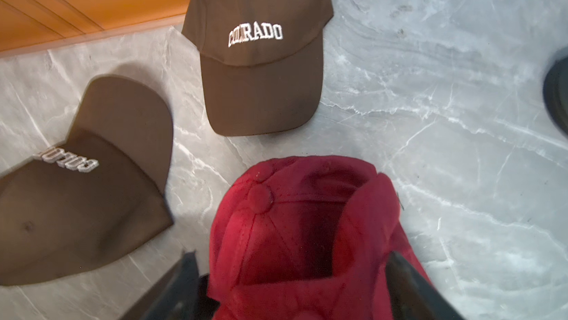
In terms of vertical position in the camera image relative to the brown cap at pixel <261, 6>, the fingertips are further down.
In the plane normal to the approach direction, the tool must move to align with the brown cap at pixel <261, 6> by 34 millimetres to the left and 91 millimetres up.
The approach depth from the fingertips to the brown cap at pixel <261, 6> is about 209 millimetres.
